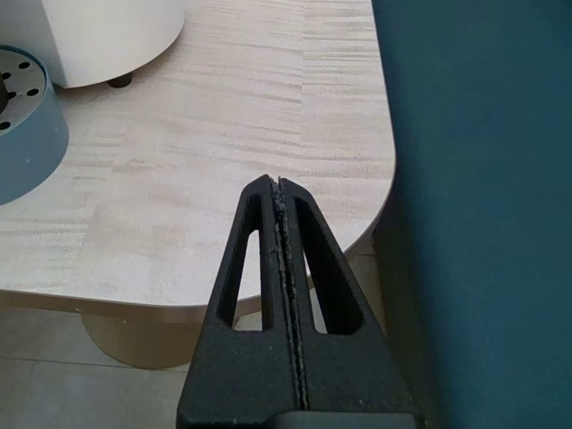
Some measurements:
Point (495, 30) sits 1.020 m from the camera.
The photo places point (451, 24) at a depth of 1.031 m.
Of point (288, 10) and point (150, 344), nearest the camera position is point (288, 10).
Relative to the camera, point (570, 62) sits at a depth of 0.957 m.
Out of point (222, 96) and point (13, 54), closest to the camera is point (13, 54).
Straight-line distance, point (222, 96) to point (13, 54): 0.158 m.
